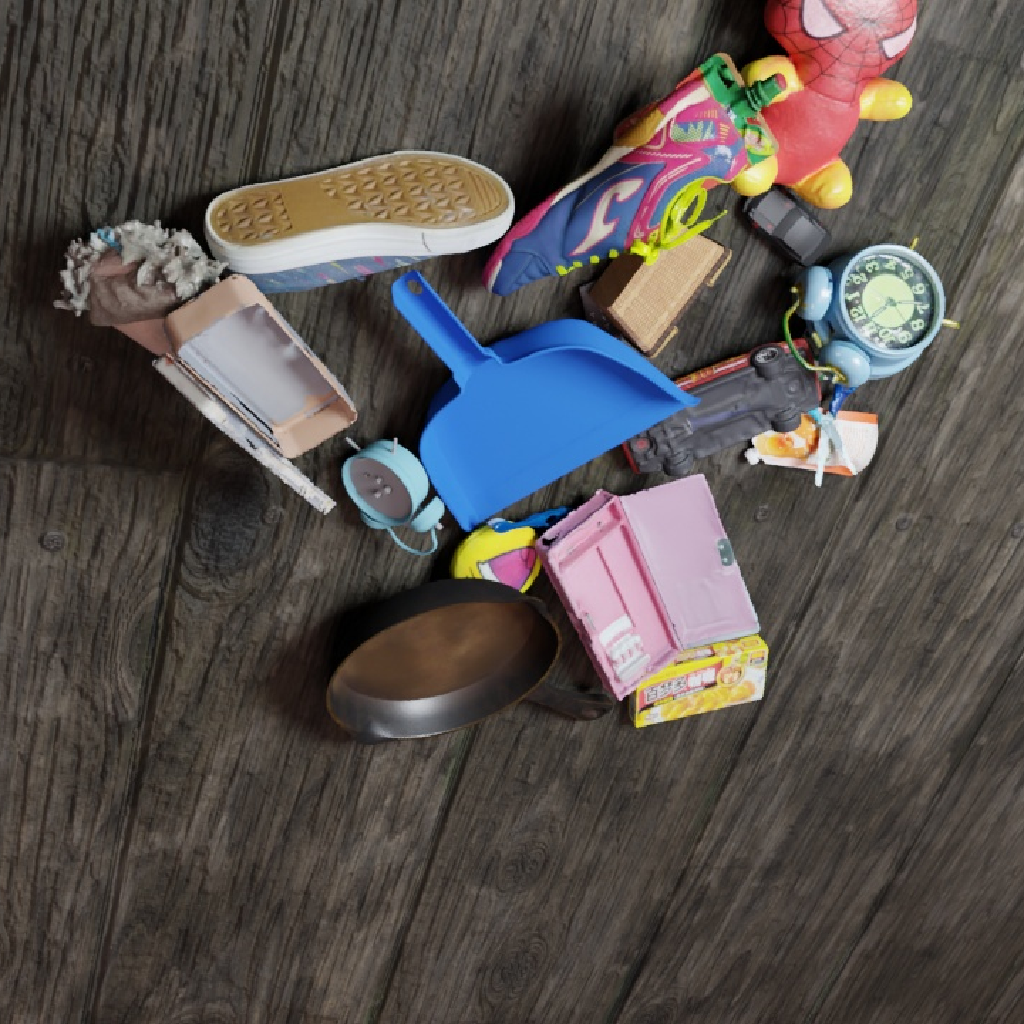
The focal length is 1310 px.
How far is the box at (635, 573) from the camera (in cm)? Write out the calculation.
Edges: (598, 491), (678, 655)
Real size ≈ 17.9 cm
Apparent size = √((678 - 598)² + (655 - 491)²) = 182 px
Distance = focal length · real size / apparent size = 1310 · 17.9 / 182 = 128.8 cm
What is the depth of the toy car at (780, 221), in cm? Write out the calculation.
Edges: (748, 198), (820, 258)
Real size ≈ 8.2 cm
Apparent size = √((820 - 748)² + (258 - 198)²) = 94 px
Distance = focal length · real size / apparent size = 1310 · 8.2 / 94 = 114.3 cm
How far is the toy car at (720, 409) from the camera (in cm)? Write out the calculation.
Edges: (624, 456), (816, 374)
Real size ≈ 19.1 cm
Apparent size = √((816 - 624)² + (456 - 374)²) = 209 px
Distance = focal length · real size / apparent size = 1310 · 19.1 / 209 = 119.7 cm
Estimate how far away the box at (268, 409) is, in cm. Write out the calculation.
Edges: (167, 333), (334, 502)
Real size ≈ 18.2 cm
Apparent size = √((334 - 167)² + (502 - 333)²) = 238 px
Distance = focal length · real size / apparent size = 1310 · 18.2 / 238 = 100.2 cm
